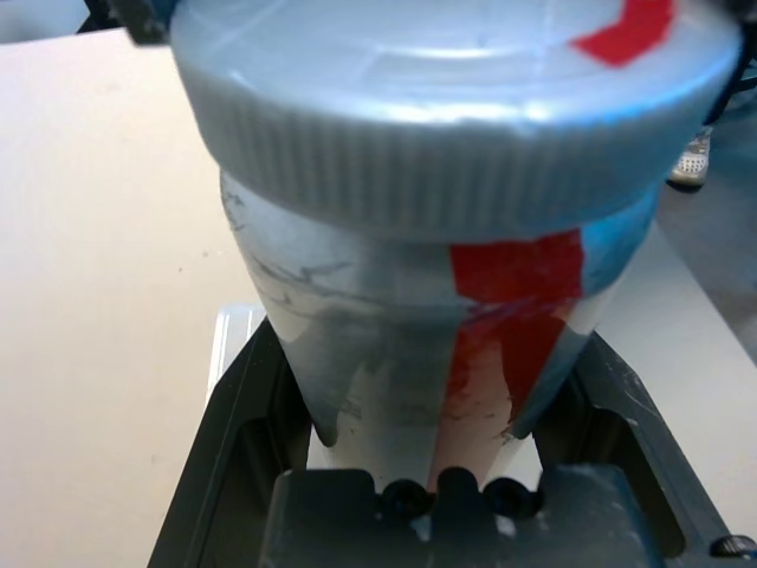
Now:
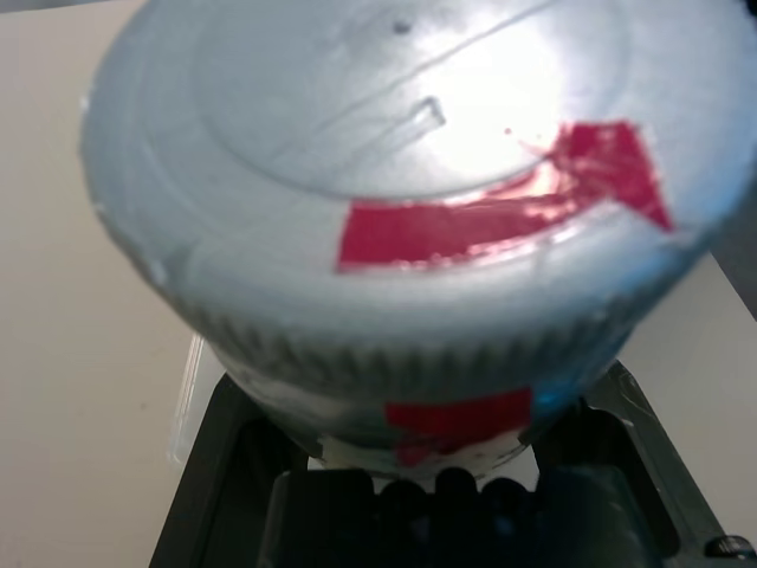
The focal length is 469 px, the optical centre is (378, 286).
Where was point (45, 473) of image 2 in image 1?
[19, 544]
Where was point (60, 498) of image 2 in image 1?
out of view
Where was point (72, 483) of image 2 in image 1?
[48, 552]
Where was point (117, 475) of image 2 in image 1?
[95, 539]
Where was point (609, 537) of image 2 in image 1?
on the gripper
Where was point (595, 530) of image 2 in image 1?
on the gripper
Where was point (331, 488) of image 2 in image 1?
on the gripper
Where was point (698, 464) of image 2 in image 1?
hidden
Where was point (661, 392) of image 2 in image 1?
hidden
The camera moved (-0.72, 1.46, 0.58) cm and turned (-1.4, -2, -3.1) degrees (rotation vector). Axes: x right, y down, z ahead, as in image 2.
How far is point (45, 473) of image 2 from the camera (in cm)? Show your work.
Match in image 1: (19, 544)
Lens distortion: small
Without the rotation = (19, 544) rotated by (1.4, 2, 3.1) degrees = (36, 504)
Disparity in y = 504 - 473 = 31 px
Pixels from centre = 504 - 286 = 218 px
Depth = (focal length * move down - pixels from centre * move ahead) / disparity = (469 * 1.46 - 218 * 0.58) / 31 = (684.74 - 126.44) / 31 = 558.3 / 31 = 18.0 cm
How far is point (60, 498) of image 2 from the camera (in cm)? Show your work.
Match in image 1: out of view, so can't triangulate
Estimated depth ~ 17.8 cm
